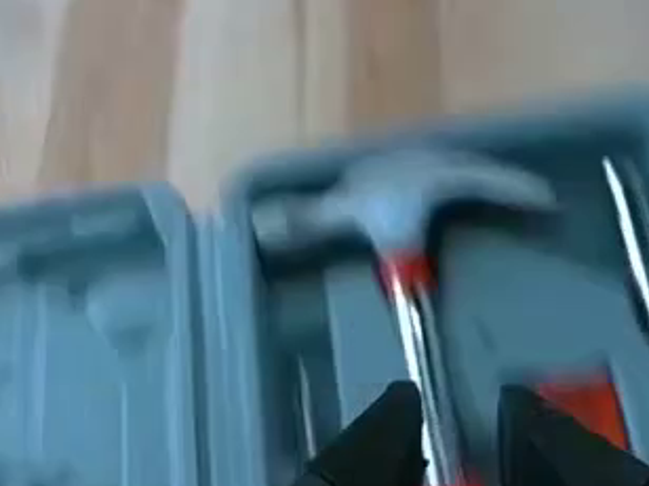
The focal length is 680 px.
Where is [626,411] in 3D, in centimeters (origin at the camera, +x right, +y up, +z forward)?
(7.0, -3.9, 14.8)

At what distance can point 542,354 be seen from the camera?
6.21 inches

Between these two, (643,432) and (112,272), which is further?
(112,272)

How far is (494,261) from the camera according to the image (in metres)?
0.17

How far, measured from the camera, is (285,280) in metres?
0.18

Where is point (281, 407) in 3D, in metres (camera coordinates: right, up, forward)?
(-0.010, -0.040, 0.165)

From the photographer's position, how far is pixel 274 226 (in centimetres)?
17.8

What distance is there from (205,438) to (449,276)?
0.07m

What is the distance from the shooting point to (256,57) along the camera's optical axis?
234 millimetres

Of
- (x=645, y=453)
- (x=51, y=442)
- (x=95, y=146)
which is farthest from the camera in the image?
(x=95, y=146)

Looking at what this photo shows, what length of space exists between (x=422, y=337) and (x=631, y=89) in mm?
103

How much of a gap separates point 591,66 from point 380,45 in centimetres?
6.6

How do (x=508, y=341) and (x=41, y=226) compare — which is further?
(x=41, y=226)

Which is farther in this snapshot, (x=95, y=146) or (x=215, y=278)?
(x=95, y=146)

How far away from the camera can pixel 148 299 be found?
191mm

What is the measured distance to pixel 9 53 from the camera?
257 millimetres

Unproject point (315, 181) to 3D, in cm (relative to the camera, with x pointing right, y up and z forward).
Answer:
(-0.2, 1.6, 18.1)

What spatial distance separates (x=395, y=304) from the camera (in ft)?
0.55

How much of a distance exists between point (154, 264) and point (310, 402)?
0.197ft

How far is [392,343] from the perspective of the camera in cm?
16.5

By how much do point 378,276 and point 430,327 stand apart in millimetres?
19

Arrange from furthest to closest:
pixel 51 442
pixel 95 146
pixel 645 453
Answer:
pixel 95 146, pixel 51 442, pixel 645 453
